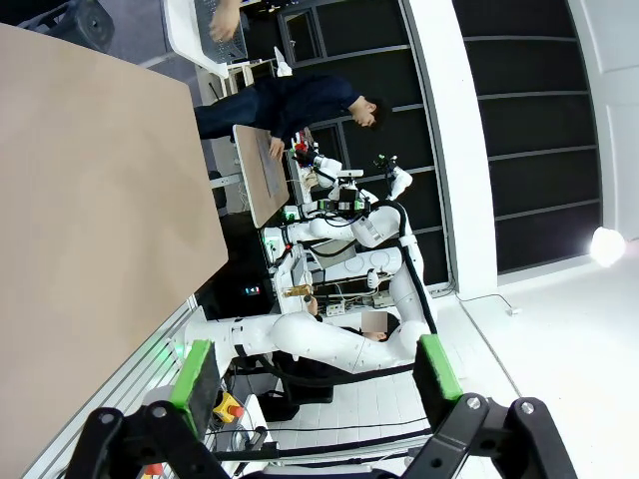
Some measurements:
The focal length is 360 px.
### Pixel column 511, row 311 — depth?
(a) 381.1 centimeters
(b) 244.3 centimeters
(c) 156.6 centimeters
(a) 381.1 centimeters

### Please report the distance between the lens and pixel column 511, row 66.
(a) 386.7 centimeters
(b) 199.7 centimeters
(a) 386.7 centimeters

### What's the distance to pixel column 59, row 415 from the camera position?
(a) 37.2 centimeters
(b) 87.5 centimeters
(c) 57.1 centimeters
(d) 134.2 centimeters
(a) 37.2 centimeters

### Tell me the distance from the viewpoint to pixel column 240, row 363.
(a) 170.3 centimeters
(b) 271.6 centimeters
(b) 271.6 centimeters

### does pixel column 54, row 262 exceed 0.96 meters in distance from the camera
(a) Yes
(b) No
(b) No

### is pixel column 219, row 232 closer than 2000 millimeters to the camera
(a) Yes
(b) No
(a) Yes

